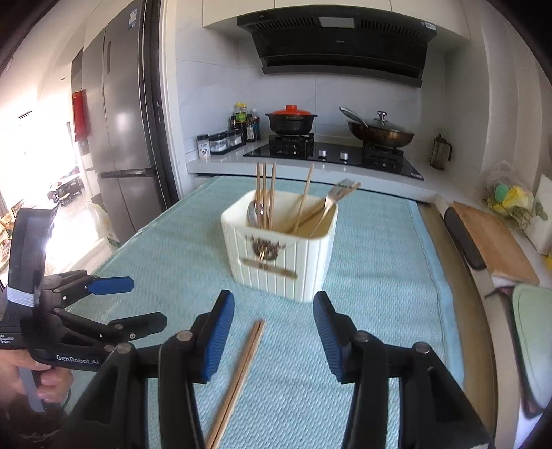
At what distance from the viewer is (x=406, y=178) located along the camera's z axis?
0.640 metres

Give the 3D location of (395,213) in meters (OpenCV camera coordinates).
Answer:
(0.362, -0.075, 0.549)

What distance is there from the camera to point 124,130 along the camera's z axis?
80.5cm

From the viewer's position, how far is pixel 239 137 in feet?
3.445

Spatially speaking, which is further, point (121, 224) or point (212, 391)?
point (121, 224)

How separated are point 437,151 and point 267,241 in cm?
113.4

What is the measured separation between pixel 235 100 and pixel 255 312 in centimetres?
123.9

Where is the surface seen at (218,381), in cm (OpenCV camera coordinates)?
(-6.9, 18.1, 22.0)

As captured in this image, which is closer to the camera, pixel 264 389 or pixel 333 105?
pixel 264 389

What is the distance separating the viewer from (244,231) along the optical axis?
288mm

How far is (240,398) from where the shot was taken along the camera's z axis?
203 mm

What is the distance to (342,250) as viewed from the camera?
1.410 ft

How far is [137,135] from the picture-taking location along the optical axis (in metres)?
0.790

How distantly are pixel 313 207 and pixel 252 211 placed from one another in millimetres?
108

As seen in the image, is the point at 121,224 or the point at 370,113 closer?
the point at 370,113

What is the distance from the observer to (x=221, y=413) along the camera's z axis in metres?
0.182

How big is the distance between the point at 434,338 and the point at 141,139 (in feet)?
4.029
